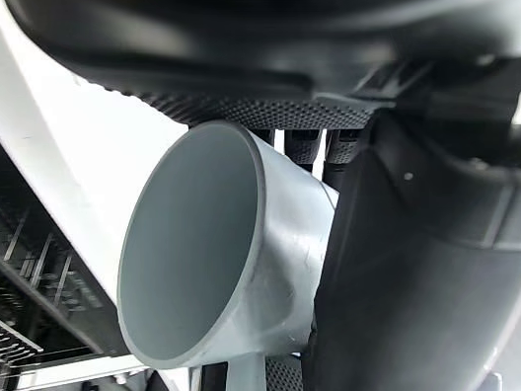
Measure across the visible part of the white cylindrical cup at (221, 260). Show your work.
Real size ≈ 6.5 cm
Edges: (200, 365), (248, 133)
Size in the image = sqrt((248 - 200)^2 + (365 - 133)^2) = 237 px
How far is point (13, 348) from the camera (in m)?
0.517
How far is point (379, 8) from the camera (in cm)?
3.8
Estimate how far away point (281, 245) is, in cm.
7.7
